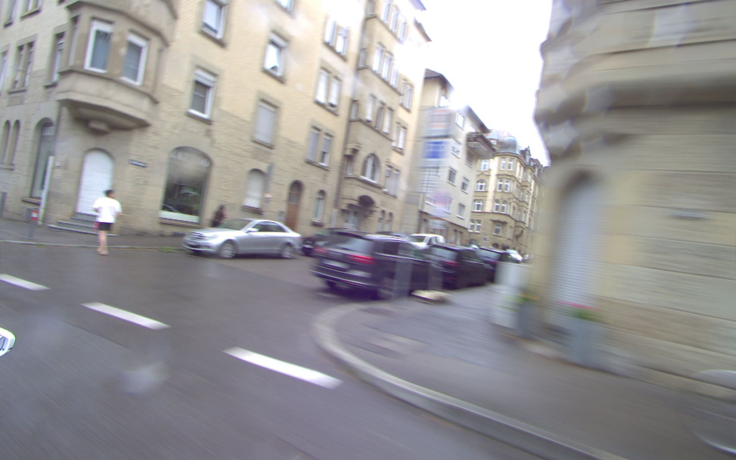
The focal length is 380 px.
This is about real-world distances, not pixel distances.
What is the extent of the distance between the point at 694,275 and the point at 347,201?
2091 cm

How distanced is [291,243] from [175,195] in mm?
8739

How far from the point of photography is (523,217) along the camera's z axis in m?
63.5

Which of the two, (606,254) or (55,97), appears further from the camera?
(55,97)

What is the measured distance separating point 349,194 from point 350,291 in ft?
51.4

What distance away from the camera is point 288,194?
21.1 meters

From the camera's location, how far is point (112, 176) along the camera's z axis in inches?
564

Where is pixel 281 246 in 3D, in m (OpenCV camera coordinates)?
(-3.40, 0.24, 14.55)

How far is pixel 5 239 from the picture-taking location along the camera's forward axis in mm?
10457

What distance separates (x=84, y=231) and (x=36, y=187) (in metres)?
4.67

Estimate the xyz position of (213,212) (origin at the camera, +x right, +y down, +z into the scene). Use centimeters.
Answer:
(-714, -124, 1730)

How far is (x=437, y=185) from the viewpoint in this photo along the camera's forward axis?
7448 millimetres

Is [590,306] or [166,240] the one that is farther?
[166,240]

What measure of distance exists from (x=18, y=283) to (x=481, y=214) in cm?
5936

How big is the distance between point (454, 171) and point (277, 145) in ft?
79.7

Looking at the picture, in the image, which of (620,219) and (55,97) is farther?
(55,97)

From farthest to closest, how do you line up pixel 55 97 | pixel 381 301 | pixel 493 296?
pixel 55 97 > pixel 493 296 > pixel 381 301

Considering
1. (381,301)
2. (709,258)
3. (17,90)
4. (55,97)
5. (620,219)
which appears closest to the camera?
(709,258)

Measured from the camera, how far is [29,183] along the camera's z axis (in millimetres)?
15654

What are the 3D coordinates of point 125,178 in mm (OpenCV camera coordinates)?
(-9151, -2224, 14208)

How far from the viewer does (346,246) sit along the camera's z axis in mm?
8514

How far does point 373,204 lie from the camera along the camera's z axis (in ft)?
88.0

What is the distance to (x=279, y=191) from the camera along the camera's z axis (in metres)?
20.4
